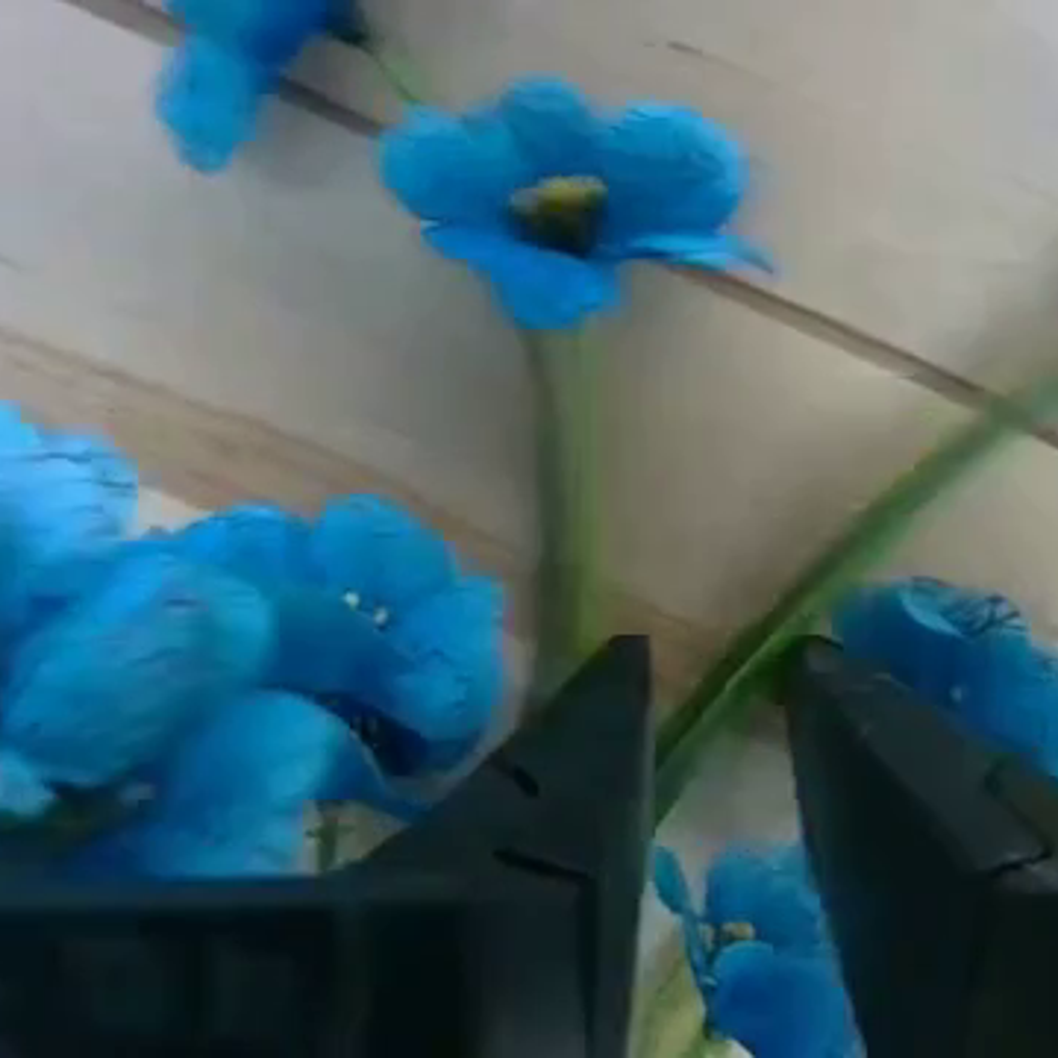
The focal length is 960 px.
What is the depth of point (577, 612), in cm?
10.3
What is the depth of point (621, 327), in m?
0.097
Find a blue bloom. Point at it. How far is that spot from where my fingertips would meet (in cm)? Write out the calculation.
Where the fingertips would meet: at (743, 682), depth ≈ 10.9 cm
Blue bloom: at (553, 192), depth ≈ 8.6 cm
Ahead = object depth - fingertip depth = 8.6 - 10.9 = -2.3 cm
Right of the fingertips ≈ -1.9 cm
Down from the fingertips ≈ -4.8 cm
Straight-line distance = √(ahead² + right² + down²) = √((-2.3)² + (-1.9)² + (-4.8)²) = 5.7 cm
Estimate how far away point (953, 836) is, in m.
0.062
